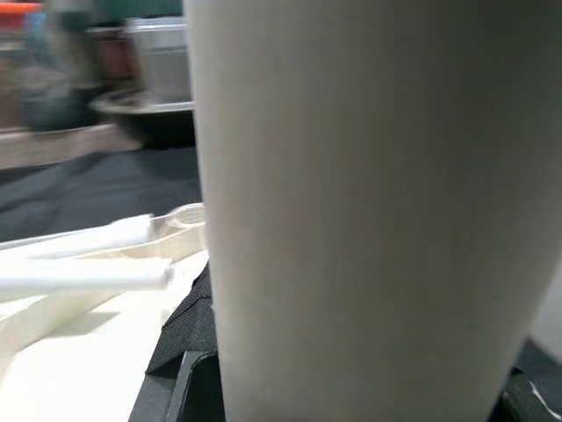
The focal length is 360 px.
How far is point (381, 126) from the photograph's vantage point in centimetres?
4.1

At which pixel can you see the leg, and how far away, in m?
[351, 203], 0.045 m

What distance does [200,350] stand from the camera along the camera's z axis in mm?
63

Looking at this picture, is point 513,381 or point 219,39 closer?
point 219,39

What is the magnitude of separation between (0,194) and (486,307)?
47.3 cm

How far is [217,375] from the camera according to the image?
6.4cm

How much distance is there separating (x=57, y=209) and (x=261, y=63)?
0.382 m

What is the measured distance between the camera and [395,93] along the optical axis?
3.9 centimetres

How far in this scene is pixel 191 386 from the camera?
2.38 inches

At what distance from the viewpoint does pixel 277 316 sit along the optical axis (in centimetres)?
5.5

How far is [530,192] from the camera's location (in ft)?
0.145

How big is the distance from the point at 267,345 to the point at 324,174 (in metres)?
0.031

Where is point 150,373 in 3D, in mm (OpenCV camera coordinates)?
(-23, 29, 62)

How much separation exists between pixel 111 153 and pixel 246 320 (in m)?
0.474

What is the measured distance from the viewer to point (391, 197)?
43 millimetres

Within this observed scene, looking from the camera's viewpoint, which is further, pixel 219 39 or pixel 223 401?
pixel 223 401

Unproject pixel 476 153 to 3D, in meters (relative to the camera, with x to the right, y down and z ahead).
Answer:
(0.022, -0.006, 0.041)

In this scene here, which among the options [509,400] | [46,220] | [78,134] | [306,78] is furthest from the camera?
[78,134]
